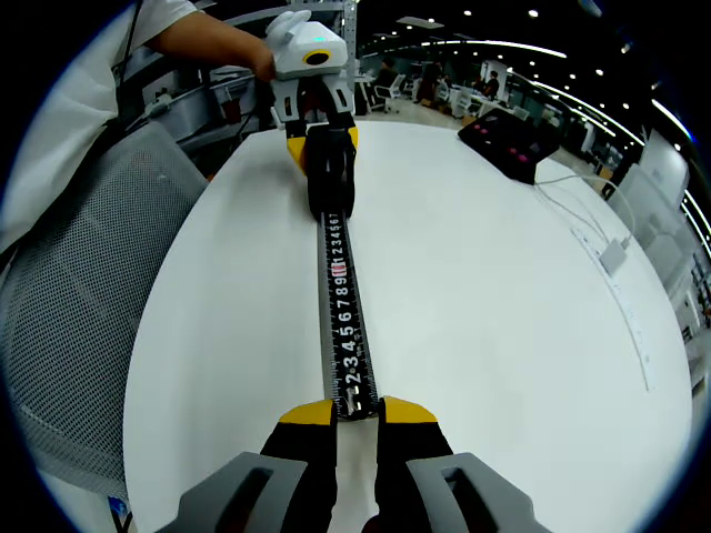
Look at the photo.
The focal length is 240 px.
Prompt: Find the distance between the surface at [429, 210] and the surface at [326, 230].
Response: Between the surface at [429, 210] and the surface at [326, 230], the distance is 12.1 cm.

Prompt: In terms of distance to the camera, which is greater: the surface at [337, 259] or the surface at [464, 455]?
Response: Comparing the surface at [464, 455] and the surface at [337, 259], the more distant object is the surface at [337, 259].

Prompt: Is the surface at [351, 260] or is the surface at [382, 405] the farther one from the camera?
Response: Of the pair the surface at [351, 260] and the surface at [382, 405], the one farther out is the surface at [351, 260].

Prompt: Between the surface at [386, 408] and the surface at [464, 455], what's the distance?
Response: The distance separating the surface at [386, 408] and the surface at [464, 455] is roughly 4.6 cm.

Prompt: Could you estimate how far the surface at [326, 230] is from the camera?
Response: The distance between the lens and the surface at [326, 230] is 20.4 cm.

